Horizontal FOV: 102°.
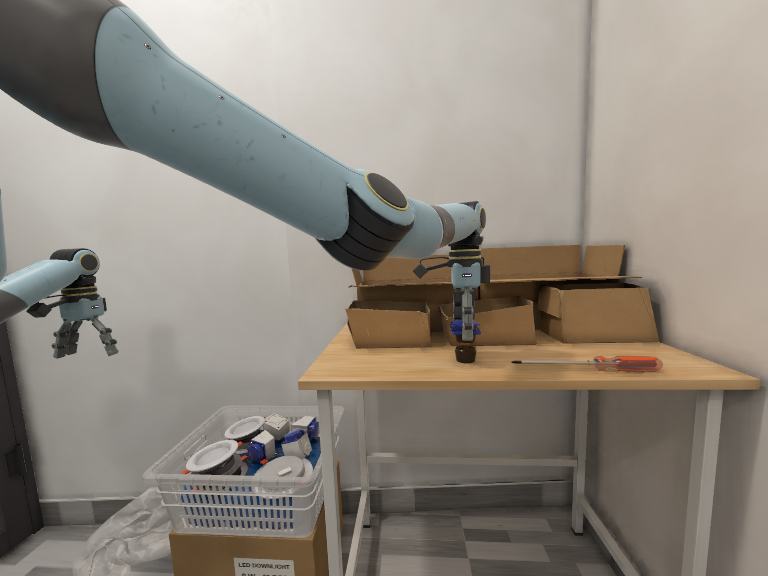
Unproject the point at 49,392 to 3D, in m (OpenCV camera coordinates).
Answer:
(-1.196, 0.374, 1.111)

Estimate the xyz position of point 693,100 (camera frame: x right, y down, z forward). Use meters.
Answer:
(0.635, -0.384, 0.637)

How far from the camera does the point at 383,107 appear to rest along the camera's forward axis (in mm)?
1002

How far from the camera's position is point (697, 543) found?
23.36 inches

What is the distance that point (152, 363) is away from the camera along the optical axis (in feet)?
3.608

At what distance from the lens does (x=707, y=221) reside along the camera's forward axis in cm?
61.5

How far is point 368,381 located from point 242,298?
69.2cm

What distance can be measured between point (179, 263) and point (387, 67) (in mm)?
942

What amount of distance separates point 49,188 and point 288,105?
2.754 feet

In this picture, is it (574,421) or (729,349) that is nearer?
(729,349)

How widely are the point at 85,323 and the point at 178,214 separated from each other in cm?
51.2

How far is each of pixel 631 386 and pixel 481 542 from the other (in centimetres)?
84.7

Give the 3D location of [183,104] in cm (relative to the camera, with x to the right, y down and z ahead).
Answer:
(-15.9, -14.5, 24.6)

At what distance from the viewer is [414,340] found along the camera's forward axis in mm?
755

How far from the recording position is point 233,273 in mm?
1063

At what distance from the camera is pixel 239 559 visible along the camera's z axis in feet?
2.650

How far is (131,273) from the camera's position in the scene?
1.062 metres

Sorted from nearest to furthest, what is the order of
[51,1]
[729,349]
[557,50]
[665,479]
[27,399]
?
1. [51,1]
2. [729,349]
3. [665,479]
4. [557,50]
5. [27,399]

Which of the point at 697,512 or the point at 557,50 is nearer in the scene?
the point at 697,512

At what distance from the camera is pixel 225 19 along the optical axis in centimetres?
96.9

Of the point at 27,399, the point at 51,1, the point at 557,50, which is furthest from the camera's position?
the point at 27,399

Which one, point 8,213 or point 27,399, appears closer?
point 8,213

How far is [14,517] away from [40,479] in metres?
0.114
